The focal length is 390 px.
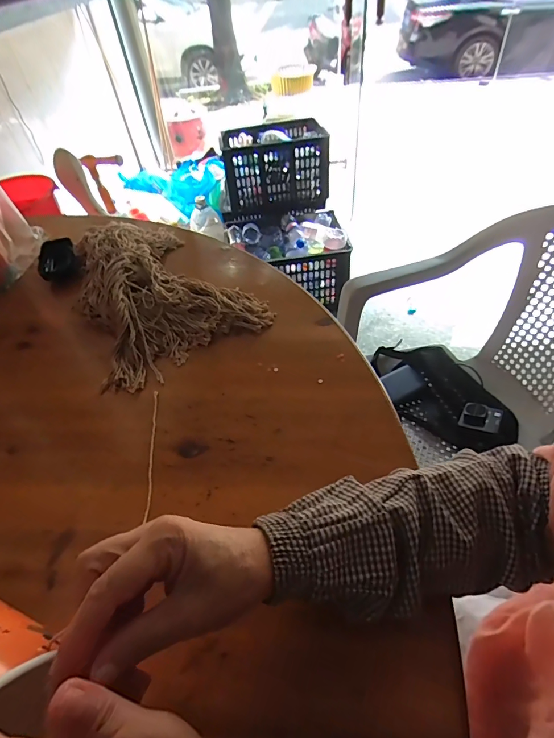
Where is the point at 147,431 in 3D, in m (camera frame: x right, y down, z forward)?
(-0.144, 0.070, 0.440)

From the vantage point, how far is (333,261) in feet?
5.058

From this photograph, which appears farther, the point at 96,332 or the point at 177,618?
the point at 96,332

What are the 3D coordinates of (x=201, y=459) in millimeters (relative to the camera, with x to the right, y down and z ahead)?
(-80, 95, 414)

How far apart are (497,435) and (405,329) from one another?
2.978 feet

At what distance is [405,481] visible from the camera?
302 millimetres

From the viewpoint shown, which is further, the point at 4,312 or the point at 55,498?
the point at 4,312

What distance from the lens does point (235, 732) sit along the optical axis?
0.882 ft

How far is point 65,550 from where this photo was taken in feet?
1.182

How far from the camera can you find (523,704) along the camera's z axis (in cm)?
38.1

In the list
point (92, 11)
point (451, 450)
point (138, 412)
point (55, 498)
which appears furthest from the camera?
point (92, 11)

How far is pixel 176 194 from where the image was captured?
205.1 cm

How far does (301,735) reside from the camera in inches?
10.48

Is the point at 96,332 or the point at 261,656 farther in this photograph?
the point at 96,332

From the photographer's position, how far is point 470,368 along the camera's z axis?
0.891 meters

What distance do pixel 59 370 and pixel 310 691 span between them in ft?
1.485

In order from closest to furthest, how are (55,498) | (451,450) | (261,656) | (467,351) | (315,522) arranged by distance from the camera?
(315,522) → (261,656) → (55,498) → (451,450) → (467,351)

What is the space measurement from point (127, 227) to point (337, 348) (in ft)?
1.380

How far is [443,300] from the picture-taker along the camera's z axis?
153.2 cm

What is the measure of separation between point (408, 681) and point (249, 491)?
7.48 inches

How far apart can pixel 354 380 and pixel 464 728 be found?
31.0 cm

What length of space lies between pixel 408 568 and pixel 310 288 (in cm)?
145.4

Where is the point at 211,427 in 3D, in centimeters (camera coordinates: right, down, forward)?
(-7.2, 6.6, 43.8)
